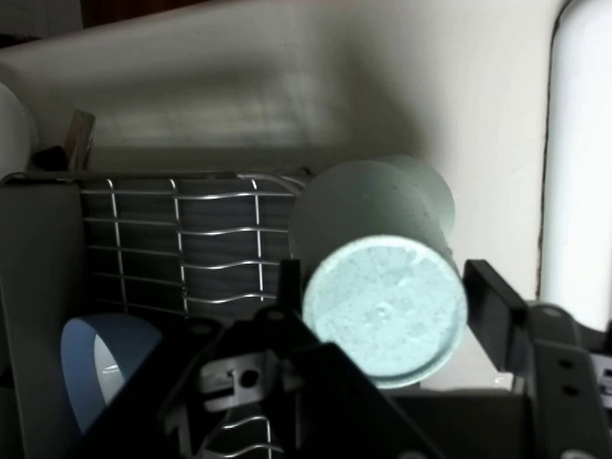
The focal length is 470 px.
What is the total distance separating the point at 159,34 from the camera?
0.48m

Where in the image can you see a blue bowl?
[109,357]

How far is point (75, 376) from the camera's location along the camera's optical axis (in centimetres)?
48.1

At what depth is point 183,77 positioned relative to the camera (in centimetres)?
47.6

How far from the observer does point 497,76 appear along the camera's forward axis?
0.35 metres

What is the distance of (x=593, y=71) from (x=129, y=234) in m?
0.43

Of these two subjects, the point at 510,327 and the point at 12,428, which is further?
the point at 12,428

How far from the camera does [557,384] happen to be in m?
0.09

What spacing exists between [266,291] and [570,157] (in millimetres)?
263

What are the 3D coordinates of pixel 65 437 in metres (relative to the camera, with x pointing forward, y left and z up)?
(0.483, 0.250, -0.217)

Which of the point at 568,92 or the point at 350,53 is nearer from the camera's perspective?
the point at 568,92

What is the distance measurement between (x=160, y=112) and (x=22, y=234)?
18.1 centimetres

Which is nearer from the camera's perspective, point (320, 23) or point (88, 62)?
point (320, 23)

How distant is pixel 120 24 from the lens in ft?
1.65

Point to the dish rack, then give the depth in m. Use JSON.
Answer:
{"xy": [182, 248], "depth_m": 0.455}

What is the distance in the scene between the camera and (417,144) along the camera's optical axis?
1.268 feet

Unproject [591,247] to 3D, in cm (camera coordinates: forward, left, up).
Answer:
(33.7, -20.3, -1.3)

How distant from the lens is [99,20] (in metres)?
1.67

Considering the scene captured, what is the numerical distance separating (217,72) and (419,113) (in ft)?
0.66
